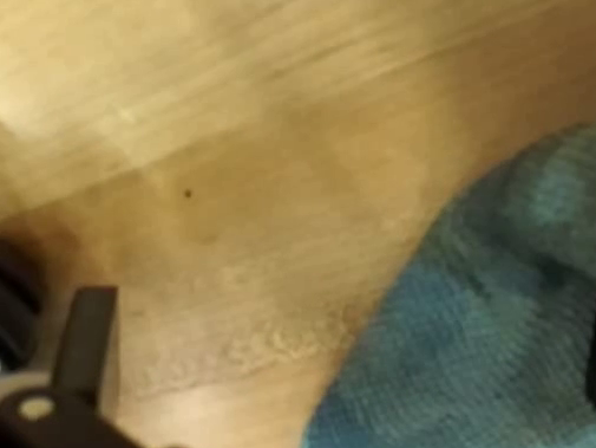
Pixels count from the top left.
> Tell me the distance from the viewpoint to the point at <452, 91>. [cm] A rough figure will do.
about 15 cm
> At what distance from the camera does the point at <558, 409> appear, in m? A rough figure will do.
about 0.17 m
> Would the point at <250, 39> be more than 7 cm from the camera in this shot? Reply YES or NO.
YES
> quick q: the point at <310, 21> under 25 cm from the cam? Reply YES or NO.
YES
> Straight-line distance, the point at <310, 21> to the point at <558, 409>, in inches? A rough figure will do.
about 3 in
